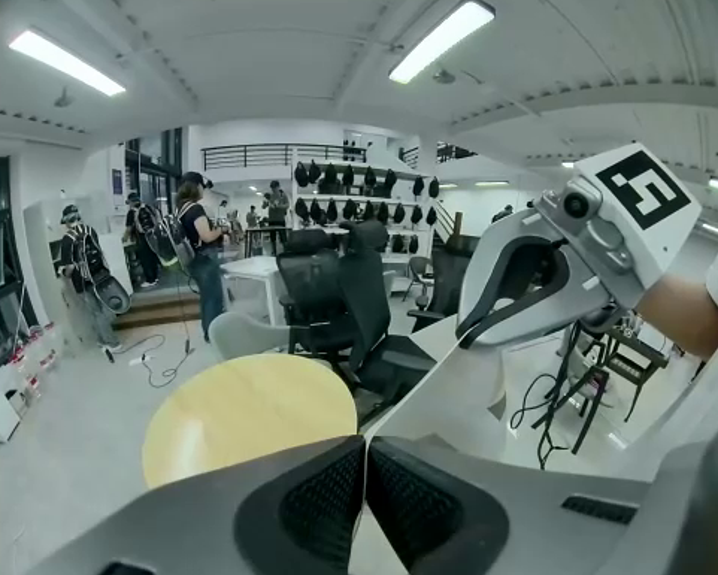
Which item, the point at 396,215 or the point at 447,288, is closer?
the point at 447,288

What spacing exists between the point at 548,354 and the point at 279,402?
290.8 cm

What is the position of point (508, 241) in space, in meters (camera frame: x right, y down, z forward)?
(0.099, -0.034, 0.135)

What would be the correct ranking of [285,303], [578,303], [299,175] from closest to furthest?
[578,303]
[285,303]
[299,175]

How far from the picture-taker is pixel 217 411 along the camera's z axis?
1.695 ft

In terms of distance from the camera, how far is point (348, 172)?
8.935 feet

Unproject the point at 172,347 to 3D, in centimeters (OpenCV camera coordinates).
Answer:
(-206.9, 58.1, 203.7)

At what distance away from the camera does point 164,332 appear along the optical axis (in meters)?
2.302

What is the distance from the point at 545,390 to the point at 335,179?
324.3 centimetres

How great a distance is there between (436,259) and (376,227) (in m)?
0.851

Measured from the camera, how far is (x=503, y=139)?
3.421 meters

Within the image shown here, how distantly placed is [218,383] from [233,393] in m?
0.082

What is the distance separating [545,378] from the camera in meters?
1.686

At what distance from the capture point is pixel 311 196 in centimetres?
269.4

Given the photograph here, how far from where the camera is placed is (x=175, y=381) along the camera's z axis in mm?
1562

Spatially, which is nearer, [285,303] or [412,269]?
[285,303]

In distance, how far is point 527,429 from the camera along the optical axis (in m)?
1.181

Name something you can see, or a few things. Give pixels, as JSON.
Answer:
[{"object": "pale tablecloth", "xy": [469, 372]}]
